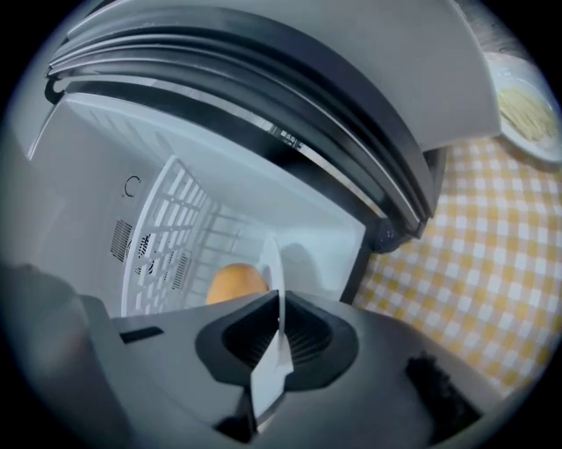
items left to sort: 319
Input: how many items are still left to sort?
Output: 319 items
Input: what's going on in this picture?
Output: a gripper is reaching into an open white drawer-like bin with a slatted divider and a round orange item inside, next to a table with a checkered cloth and a plate of pale food.
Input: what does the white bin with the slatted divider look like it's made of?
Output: it looks like it's made of plastic.
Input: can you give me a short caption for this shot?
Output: gripper reaching into an open white bin
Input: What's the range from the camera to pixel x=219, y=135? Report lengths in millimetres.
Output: 67 millimeters
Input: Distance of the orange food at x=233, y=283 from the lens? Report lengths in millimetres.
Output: 122 millimeters
